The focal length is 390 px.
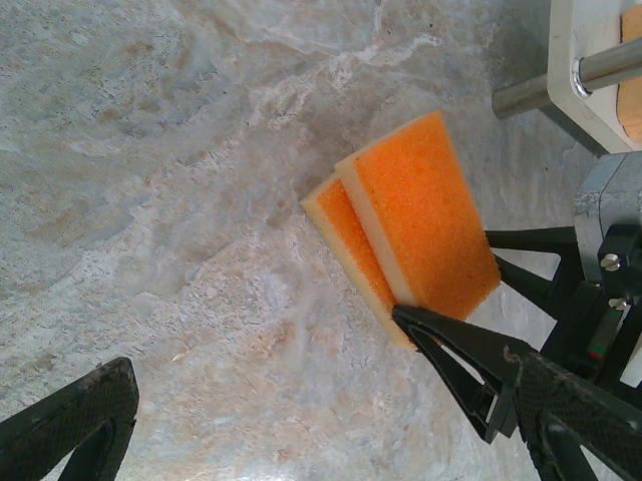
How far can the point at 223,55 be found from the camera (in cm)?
19.4

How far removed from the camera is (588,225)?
14.2 centimetres

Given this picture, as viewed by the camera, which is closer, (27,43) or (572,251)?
(27,43)

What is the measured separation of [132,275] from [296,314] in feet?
0.277

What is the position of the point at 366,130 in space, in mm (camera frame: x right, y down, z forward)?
(29, -70, 248)

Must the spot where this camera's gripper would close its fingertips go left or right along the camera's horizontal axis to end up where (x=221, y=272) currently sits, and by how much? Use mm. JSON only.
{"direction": "left", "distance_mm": 49}

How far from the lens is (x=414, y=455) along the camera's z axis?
0.260 meters

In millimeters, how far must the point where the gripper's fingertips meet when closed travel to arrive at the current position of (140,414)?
111

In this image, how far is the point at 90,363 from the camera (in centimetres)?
15.6

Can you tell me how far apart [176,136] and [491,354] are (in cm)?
17.1

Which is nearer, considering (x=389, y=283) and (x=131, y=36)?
(x=131, y=36)

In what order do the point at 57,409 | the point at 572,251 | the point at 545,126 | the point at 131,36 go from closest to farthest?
the point at 57,409
the point at 131,36
the point at 572,251
the point at 545,126

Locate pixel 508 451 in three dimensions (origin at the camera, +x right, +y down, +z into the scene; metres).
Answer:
(0.157, 0.174, 0.324)

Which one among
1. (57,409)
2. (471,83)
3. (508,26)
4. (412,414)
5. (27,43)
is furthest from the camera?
(508,26)

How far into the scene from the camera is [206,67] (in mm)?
189

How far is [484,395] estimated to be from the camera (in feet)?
0.641

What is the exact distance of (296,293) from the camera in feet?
0.697

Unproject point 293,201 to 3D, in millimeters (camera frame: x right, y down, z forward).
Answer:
(-14, -22, 214)

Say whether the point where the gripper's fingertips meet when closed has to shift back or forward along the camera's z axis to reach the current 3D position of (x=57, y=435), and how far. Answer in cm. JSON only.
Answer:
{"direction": "back", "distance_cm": 2.8}

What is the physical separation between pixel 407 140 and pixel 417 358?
14.6 cm

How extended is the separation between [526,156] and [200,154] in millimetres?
308

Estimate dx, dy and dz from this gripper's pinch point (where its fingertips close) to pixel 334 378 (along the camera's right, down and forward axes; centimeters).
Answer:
(0.7, 4.5, 12.9)

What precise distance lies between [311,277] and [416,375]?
0.358ft

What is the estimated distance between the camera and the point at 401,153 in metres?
0.205

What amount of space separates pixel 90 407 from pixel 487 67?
364 mm

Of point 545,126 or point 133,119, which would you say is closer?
point 133,119

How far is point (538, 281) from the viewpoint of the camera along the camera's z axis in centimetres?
24.4
